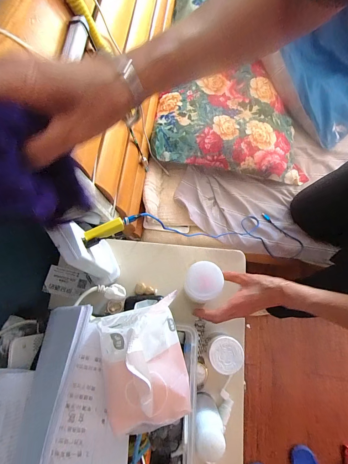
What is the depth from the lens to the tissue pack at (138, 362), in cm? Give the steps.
Edge pixels: (135, 307), (152, 430)
True size across the view: about 13.9 cm
Size in pixels = sqrt((152 - 135)^2 + (430 - 307)^2) = 124 px
Focal length: about 250 px
Distance from the camera = focal length * true size / size in pixels = 250 * 13.9 / 124 = 28.0 cm
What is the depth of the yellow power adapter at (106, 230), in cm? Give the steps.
Edge pixels: (85, 239), (123, 222)
True size across the view: about 6.4 cm
Size in pixels = sqrt((123 - 85)^2 + (239 - 222)^2) = 42 px
Distance from the camera = focal length * true size / size in pixels = 250 * 6.4 / 42 = 38.1 cm
